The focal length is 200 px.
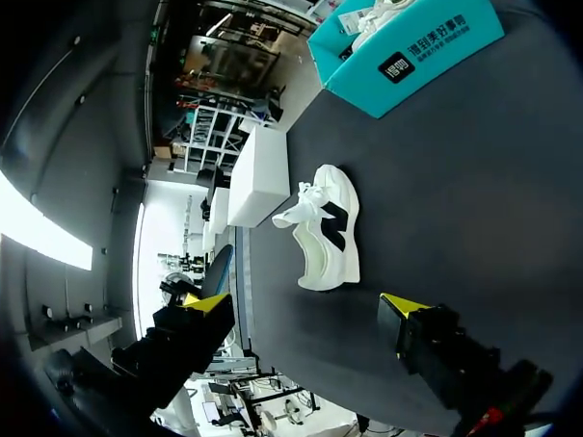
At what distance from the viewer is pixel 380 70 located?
0.261m

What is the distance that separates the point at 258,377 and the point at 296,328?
6.474ft

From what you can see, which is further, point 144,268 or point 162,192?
point 162,192

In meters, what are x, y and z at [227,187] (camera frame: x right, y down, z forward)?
(-1.268, -0.623, 3.863)

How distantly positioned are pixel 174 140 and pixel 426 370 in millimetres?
4450

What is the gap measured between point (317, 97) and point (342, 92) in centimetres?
36.1

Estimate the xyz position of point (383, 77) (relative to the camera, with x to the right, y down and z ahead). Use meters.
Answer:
(0.160, -0.259, 0.274)

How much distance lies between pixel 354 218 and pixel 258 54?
17.962 feet

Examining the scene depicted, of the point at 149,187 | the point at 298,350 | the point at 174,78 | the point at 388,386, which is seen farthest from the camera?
the point at 149,187

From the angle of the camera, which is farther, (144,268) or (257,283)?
(144,268)

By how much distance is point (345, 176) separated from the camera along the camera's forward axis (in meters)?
0.441

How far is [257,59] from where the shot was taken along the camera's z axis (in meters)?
3.945

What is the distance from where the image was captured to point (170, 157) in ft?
14.056

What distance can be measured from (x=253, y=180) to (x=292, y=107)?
268.3cm

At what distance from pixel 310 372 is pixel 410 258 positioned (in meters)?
0.469

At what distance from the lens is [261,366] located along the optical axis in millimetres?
1673

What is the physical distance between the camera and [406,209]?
0.316 metres

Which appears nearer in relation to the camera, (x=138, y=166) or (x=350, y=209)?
(x=350, y=209)

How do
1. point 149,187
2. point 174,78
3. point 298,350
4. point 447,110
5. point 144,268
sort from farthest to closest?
point 149,187 → point 144,268 → point 174,78 → point 298,350 → point 447,110

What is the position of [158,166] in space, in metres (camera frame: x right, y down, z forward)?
(-3.550, -1.397, 4.412)

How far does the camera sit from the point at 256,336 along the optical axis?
0.904 meters

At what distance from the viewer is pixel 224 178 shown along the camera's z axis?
3777 millimetres

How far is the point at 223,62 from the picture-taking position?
3815 millimetres
